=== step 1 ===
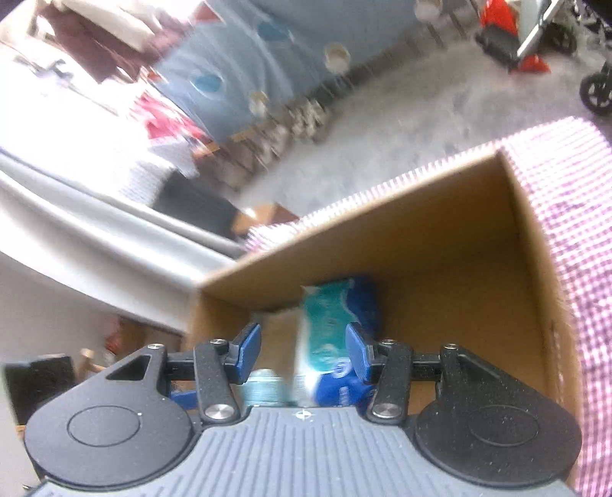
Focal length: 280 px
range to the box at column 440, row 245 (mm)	220
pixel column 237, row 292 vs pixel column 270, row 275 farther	pixel column 237, row 292
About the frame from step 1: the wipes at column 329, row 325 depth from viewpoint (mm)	270
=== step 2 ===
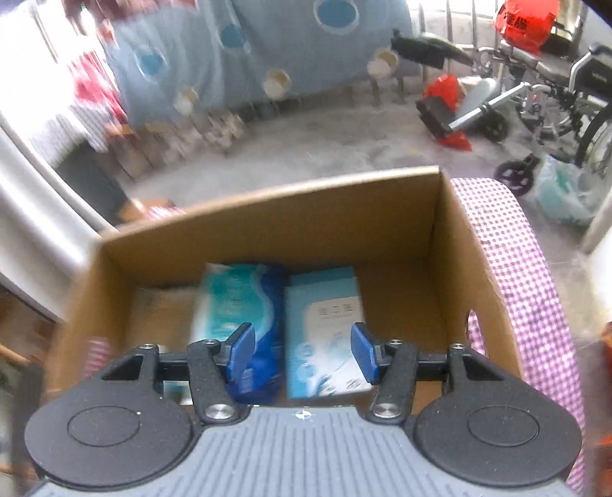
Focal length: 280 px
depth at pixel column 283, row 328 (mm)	244
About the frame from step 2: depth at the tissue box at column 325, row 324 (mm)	238
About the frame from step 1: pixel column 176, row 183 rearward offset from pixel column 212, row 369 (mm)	1248
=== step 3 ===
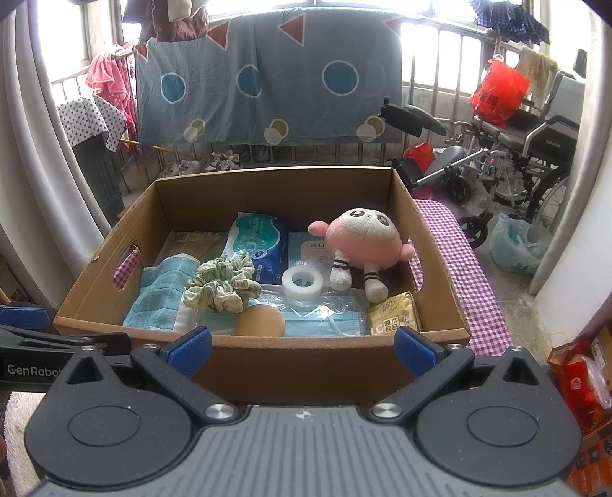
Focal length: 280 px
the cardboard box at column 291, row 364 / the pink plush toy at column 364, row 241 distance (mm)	176
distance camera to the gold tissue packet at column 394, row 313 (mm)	280
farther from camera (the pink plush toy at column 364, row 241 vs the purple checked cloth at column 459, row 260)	purple checked cloth
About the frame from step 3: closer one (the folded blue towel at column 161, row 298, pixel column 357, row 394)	pixel column 357, row 394
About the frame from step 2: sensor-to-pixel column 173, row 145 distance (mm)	1505
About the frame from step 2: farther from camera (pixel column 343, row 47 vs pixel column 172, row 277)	pixel column 343, row 47
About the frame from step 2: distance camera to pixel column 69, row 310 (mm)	215
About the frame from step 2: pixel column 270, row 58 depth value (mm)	1169
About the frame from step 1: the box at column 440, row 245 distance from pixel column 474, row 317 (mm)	69
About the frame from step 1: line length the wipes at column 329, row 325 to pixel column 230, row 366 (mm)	188
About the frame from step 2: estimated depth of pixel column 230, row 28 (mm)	1020
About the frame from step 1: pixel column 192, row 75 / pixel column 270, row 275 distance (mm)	1624
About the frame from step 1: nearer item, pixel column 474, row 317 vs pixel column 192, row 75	pixel column 474, row 317
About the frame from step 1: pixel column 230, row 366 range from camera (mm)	90
